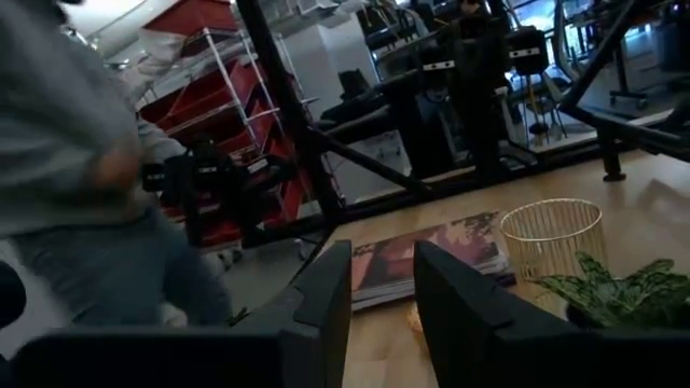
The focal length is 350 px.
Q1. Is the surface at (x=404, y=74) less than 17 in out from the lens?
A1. no

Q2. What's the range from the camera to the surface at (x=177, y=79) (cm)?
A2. 258.6 cm

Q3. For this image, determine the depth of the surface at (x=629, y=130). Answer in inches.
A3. 19.4 in

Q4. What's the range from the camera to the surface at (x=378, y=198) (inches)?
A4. 32.4 in

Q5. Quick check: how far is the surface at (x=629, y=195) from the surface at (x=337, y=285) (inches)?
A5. 22.4 in

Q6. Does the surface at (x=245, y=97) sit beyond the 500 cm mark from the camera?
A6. no

